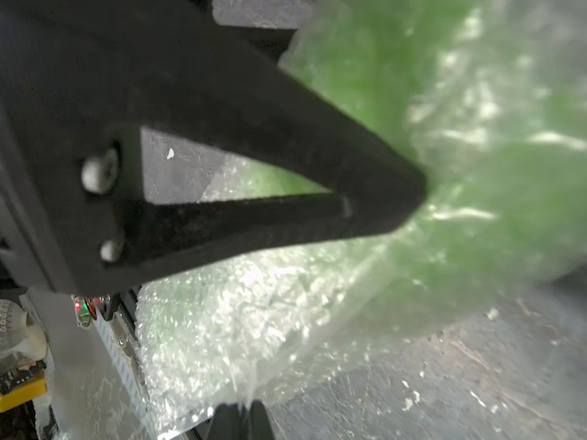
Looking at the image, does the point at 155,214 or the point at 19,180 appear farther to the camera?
the point at 155,214

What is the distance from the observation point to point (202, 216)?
0.074m

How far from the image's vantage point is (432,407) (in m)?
0.160

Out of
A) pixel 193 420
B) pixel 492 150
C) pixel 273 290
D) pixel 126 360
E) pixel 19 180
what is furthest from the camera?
pixel 126 360

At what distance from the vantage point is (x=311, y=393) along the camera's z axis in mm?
200

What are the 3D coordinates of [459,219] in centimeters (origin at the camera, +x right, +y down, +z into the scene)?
(3.3, 0.0, 7.5)

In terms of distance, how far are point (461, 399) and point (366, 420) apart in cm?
5.0

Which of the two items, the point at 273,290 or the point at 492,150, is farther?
the point at 273,290

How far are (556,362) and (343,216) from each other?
110 mm

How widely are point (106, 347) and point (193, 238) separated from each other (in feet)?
1.329

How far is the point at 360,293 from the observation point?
0.091 m

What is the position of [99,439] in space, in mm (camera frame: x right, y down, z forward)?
(-285, 301, 446)

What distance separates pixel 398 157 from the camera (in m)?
0.067

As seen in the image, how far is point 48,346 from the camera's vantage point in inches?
22.20

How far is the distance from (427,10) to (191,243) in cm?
5.9

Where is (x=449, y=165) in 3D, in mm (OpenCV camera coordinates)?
(29, -10, 70)

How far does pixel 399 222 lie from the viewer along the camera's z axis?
7.8 centimetres

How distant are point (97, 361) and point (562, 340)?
0.472 metres

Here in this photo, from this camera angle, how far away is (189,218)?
7.4cm

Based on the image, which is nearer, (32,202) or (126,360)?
(32,202)

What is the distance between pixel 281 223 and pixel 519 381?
0.122 m

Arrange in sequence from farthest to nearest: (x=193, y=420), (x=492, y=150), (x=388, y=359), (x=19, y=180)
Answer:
1. (x=388, y=359)
2. (x=193, y=420)
3. (x=492, y=150)
4. (x=19, y=180)

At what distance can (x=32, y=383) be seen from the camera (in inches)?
22.55
